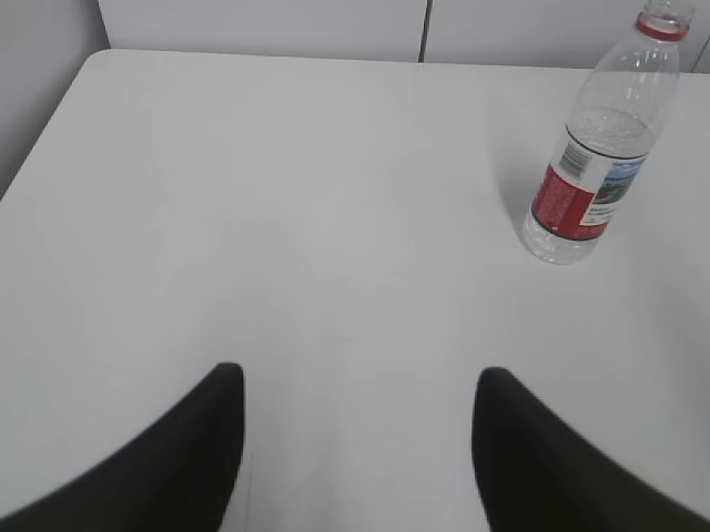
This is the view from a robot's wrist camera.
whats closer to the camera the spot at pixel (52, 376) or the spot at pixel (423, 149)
The spot at pixel (52, 376)
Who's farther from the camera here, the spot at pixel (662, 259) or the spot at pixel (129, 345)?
The spot at pixel (662, 259)
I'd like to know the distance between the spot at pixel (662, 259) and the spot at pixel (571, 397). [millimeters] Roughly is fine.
176 millimetres
